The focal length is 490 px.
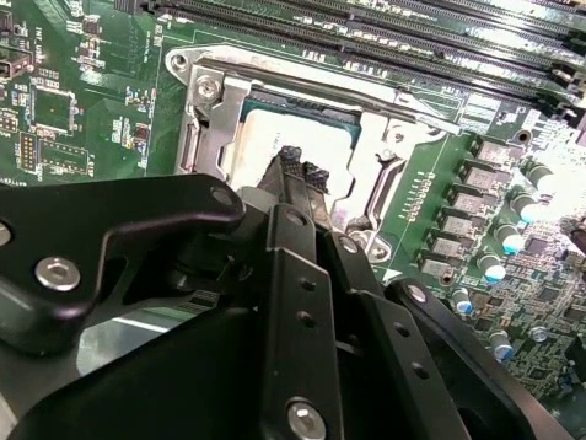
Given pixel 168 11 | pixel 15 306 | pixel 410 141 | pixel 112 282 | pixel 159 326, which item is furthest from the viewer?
pixel 159 326

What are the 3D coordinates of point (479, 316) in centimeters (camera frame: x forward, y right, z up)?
(22.2, 8.2, -4.3)

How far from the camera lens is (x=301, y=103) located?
17.2 cm

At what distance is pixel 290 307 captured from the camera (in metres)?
0.083

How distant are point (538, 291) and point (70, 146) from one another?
7.98 inches

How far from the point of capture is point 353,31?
6.34 inches

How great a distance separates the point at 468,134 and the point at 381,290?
3.60 inches

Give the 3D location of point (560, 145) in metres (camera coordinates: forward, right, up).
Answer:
(0.182, 0.096, 0.027)

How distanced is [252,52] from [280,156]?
37 millimetres

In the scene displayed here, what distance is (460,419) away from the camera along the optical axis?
3.08 inches

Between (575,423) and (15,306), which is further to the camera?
(575,423)

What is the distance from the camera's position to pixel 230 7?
0.517 ft

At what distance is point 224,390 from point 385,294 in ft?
0.198

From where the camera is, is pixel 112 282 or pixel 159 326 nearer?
pixel 112 282

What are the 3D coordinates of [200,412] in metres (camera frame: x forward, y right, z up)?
(0.066, -0.013, -0.026)

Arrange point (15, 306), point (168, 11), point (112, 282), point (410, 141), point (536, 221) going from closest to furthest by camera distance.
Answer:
point (15, 306), point (112, 282), point (168, 11), point (410, 141), point (536, 221)

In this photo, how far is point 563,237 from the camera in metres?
0.201

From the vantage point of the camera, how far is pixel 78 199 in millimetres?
86

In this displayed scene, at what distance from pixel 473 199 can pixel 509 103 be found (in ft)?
0.117

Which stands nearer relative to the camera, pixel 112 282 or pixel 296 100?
pixel 112 282

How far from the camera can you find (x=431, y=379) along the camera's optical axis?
0.277 feet

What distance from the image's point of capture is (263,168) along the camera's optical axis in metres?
0.180

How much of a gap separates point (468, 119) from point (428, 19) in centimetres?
3.9
